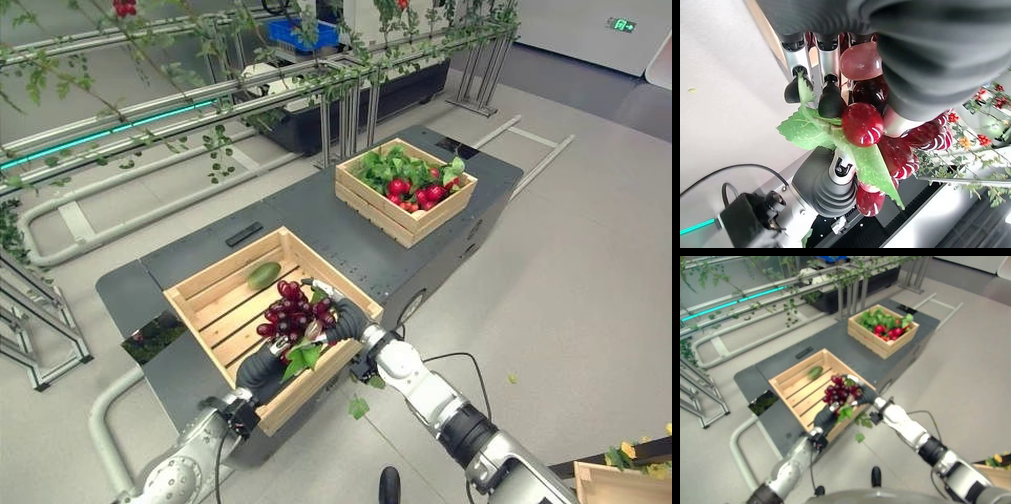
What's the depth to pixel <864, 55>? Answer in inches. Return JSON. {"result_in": 4.5}
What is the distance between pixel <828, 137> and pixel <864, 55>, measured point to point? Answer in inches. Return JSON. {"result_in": 2.9}
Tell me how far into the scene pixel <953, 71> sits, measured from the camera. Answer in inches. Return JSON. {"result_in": 2.0}
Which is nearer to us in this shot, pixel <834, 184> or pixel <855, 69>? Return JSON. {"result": "pixel <855, 69>"}
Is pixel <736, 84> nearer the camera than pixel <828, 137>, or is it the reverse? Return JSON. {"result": "pixel <828, 137>"}
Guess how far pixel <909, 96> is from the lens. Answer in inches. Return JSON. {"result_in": 2.7}
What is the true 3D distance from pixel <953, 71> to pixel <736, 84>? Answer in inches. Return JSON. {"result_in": 21.5}
